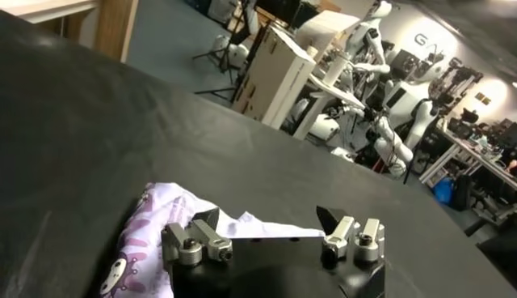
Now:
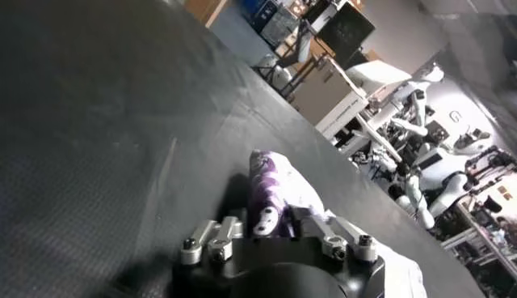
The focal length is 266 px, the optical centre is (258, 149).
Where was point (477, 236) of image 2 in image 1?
[461, 150]
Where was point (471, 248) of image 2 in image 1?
[458, 162]
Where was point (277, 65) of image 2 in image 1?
[230, 44]
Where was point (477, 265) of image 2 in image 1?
[466, 176]
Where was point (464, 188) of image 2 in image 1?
[432, 114]
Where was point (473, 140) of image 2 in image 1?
[430, 65]
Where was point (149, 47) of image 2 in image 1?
[18, 114]
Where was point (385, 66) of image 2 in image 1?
[333, 15]
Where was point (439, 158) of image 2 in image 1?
[404, 91]
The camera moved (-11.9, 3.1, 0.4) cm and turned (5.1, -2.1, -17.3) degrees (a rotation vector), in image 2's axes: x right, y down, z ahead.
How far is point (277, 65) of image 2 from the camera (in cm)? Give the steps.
In image 1: (230, 44)
Lens distortion: small
Without the rotation = (230, 44) rotated by (-5.1, 2.1, 17.3) degrees = (268, 68)
Parallax in x = 268 - 277 = -9 px, too small to triangulate
Depth by eye: about 370.2 cm
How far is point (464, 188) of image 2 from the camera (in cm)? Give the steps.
In image 1: (432, 114)
Lens distortion: small
Without the rotation = (432, 114) rotated by (-5.1, 2.1, 17.3) degrees = (445, 193)
Parallax in x = 445 - 464 = -19 px
Pixels from centre = 445 - 258 = 187 px
Depth = (focal length * move right - pixels from centre * move ahead) / parallax = (266 * (-11.9) - 187 * 0.4) / (-19) = (-3165.4 - 74.8) / (-19) = -3240.2 / (-19) = 170.5 cm
